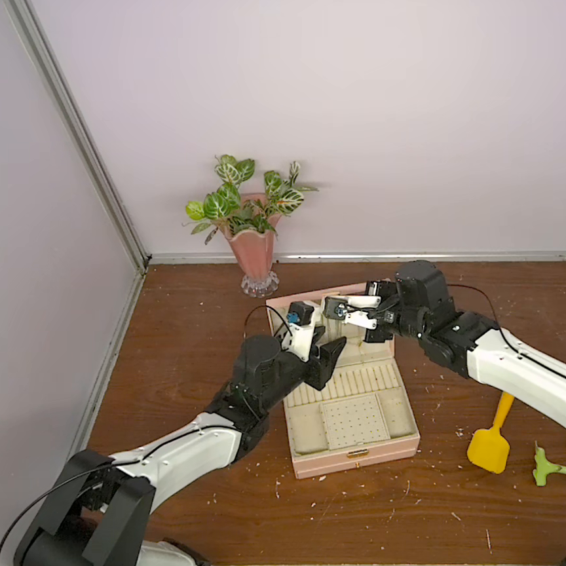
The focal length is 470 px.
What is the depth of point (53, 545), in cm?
44.3
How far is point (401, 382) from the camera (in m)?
0.916
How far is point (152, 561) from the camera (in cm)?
55.0
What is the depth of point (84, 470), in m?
0.460
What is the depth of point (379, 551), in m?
0.801
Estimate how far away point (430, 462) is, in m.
0.895
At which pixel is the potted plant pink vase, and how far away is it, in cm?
(249, 221), 103.4 cm
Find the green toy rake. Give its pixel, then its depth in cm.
(540, 475), 86.5 cm
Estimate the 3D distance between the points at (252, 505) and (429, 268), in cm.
53.8
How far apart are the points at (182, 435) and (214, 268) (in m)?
0.725
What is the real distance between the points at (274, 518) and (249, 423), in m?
0.288
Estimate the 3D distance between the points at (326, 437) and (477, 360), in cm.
36.2
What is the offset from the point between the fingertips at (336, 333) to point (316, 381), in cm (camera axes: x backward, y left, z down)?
7.1, 3.3, 7.4
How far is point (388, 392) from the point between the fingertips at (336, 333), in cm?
16.8
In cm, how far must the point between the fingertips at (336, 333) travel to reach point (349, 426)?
17.3
